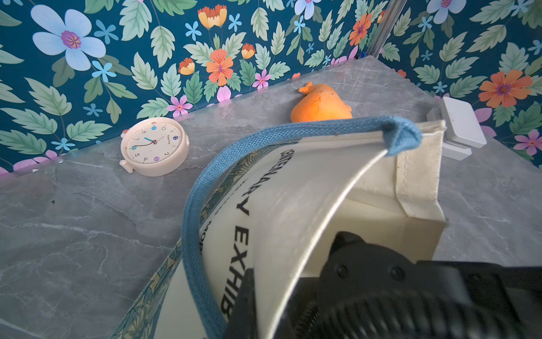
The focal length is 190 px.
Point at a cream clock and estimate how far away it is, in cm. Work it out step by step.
Position in the image: (153, 145)
Edges: (152, 176), (157, 117)
Size in pixels = sqrt((157 - 152)**2 + (176 - 117)**2) = 59 px
Real size ~ 12.7 cm
Depth = focal length * real size / size in pixels = 190 * 12.7 / 59 = 40.9 cm
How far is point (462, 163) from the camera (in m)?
0.449
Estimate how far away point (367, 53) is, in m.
0.707
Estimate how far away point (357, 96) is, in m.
0.567
